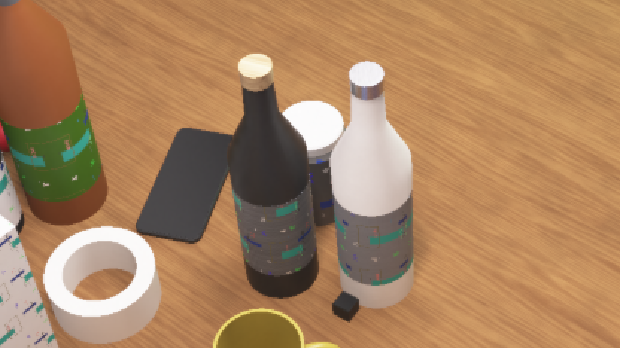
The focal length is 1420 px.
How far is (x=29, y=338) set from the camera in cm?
135.6

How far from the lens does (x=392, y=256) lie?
138.3cm

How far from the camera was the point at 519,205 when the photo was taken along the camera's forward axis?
59.69 inches

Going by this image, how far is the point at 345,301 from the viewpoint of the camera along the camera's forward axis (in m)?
1.43

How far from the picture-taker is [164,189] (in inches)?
61.14

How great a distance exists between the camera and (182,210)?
5.027 ft

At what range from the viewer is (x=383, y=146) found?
128.5 cm

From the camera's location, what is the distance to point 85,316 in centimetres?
140.2

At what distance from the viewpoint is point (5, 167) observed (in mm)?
1477
